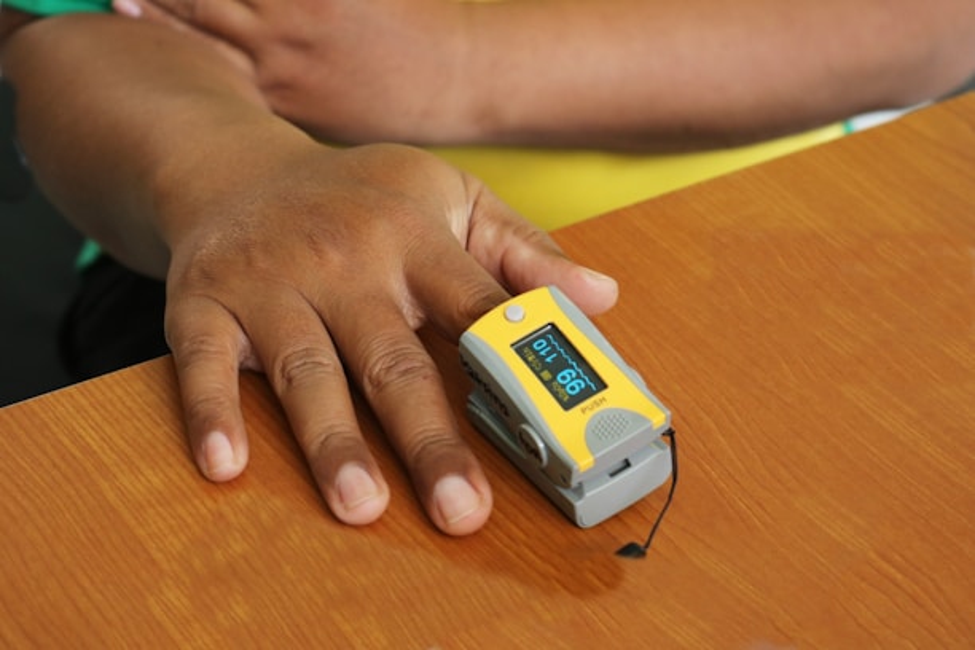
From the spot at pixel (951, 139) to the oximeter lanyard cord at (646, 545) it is 18.8 cm.
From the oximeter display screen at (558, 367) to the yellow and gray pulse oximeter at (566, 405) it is 1.2 cm.
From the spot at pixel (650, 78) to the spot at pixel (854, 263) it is 15.0 cm.
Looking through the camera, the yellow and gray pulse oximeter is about 43.7 cm away.
